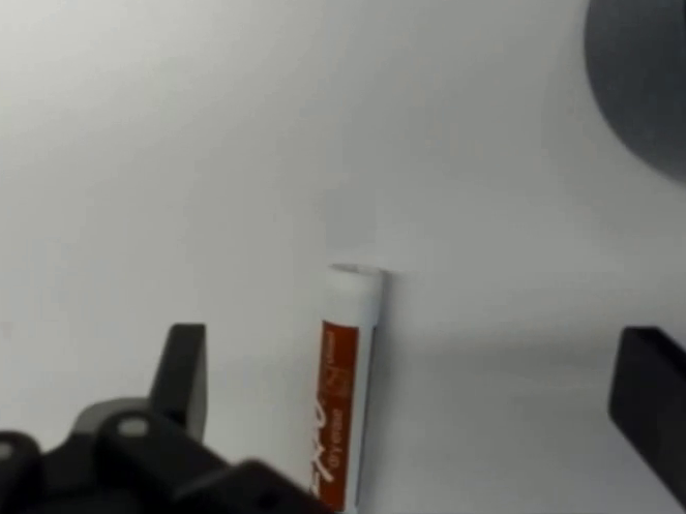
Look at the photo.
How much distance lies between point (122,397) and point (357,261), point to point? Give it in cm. 9.2
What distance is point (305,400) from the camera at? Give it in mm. 267
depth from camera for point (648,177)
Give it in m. 0.247
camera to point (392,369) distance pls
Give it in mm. 264
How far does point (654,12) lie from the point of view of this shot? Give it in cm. 16.8
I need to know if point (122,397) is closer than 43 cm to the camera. yep
